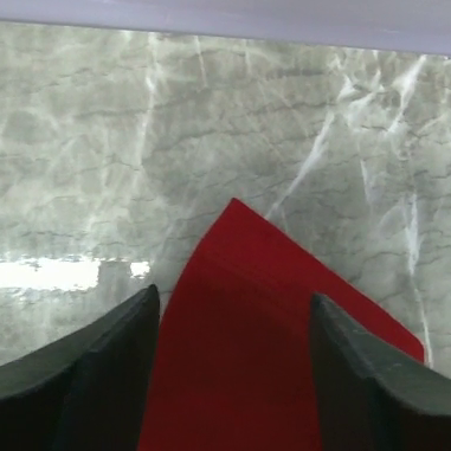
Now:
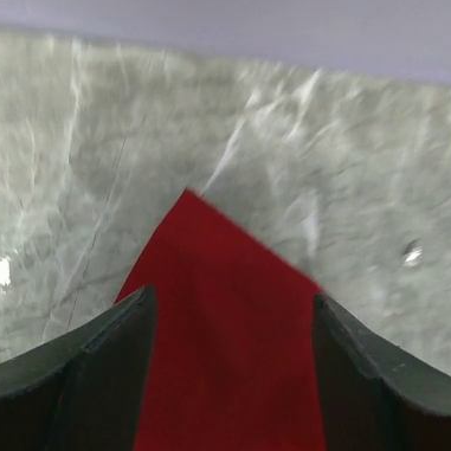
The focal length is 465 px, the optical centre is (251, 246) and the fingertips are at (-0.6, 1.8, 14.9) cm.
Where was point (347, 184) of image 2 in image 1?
out of view
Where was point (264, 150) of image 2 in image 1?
[357, 149]
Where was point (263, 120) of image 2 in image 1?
[357, 114]
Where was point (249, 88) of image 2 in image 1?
[341, 78]
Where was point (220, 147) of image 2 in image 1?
[306, 145]
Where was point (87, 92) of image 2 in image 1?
[162, 88]
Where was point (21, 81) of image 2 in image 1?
[96, 78]
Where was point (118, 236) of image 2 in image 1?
[191, 244]
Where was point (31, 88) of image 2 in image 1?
[105, 85]
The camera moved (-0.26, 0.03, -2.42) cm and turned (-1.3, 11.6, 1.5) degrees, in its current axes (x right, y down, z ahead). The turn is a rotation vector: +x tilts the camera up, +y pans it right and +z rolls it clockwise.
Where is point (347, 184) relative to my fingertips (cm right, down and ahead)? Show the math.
Match in image 1: out of view, so can't triangulate
Depth ≈ 22.6 cm
Right of the camera = (x - centre x) · depth / focal length = (347 - 251) · 22.6 / 465 = 4.7 cm
Down from the camera = (y - centre y) · depth / focal length = (184 - 246) · 22.6 / 465 = -3.0 cm
From the fingertips = (right, down, depth) - fingertips = (4.7, -3.0, 22.6) - (-0.6, 1.8, 14.9) = (5.3, -4.8, 7.7) cm
Would closing now pinch that exact spot? no
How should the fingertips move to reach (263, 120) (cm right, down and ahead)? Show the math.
Match in image 1: (357, 114)
Lens distortion: small
Without the rotation = (357, 114) rotated by (1.3, -11.6, -1.5) degrees = (258, 104)
Parallax in y = 104 - 120 = -16 px
Pixels from centre = 104 - 246 = -142 px
Depth = (focal length · move down - pixels from centre · move ahead) / parallax = (465 · 0.03 - (-142) · (-2.42)) / (-16) = (13.95 - 343.64) / (-16) = -329.69 / (-16) = 20.6 cm
Right of the camera = (x - centre x) · depth / focal length = (263 - 251) · 20.6 / 465 = 0.5 cm
Down from the camera = (y - centre y) · depth / focal length = (120 - 246) · 20.6 / 465 = -5.6 cm
From the fingertips = (right, down, depth) - fingertips = (0.5, -5.6, 20.6) - (-0.6, 1.8, 14.9) = (1.1, -7.4, 5.7) cm
Would closing now pinch that exact spot? no
